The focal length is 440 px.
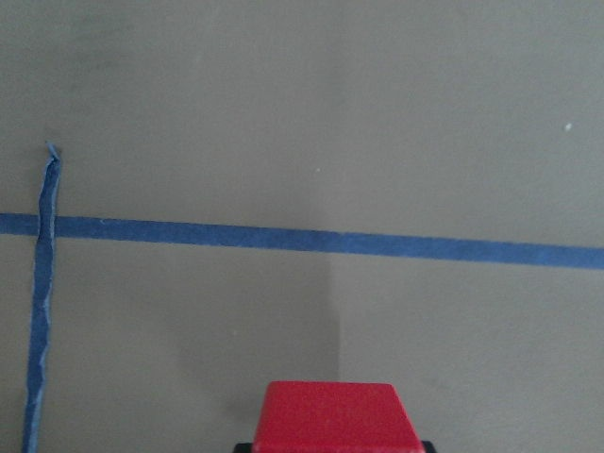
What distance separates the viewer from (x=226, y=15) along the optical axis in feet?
0.671

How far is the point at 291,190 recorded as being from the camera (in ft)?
0.677

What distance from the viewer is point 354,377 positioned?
0.681 ft

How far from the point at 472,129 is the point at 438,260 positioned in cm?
6.4

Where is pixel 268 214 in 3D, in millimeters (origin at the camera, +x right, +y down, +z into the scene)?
(-16, -7, 206)

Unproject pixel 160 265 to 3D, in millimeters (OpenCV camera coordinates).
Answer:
(-66, 17, 206)

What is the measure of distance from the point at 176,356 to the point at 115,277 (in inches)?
1.84

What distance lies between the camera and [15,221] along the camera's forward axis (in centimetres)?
20.5

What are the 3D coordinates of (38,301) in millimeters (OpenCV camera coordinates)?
(-124, 34, 206)

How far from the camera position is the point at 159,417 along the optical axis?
0.207 meters

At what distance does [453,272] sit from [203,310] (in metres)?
0.119

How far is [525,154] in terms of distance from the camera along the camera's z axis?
0.679 ft

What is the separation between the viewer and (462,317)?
20.8 centimetres

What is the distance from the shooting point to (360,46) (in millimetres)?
205

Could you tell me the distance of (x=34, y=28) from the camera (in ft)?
0.670

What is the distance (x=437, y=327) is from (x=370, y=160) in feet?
0.277

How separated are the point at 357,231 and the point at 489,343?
0.082 meters

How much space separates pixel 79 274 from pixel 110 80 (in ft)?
0.301
